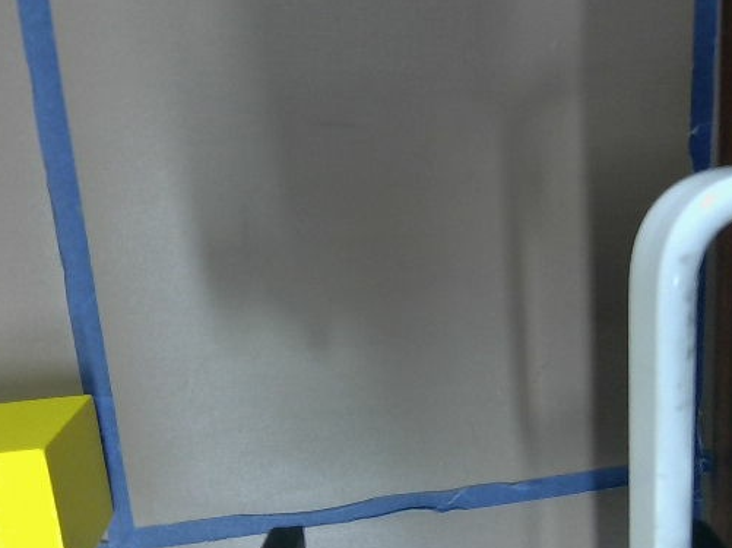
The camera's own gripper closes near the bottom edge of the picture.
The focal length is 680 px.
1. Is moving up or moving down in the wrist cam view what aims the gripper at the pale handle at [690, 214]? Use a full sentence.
In the wrist camera frame, the gripper points at the pale handle at [690, 214] by going up.
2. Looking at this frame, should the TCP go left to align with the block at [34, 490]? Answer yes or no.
yes
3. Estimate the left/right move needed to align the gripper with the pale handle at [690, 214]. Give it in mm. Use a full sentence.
Measured sideways from the fingers, the position of the pale handle at [690, 214] is 32 millimeters to the right.
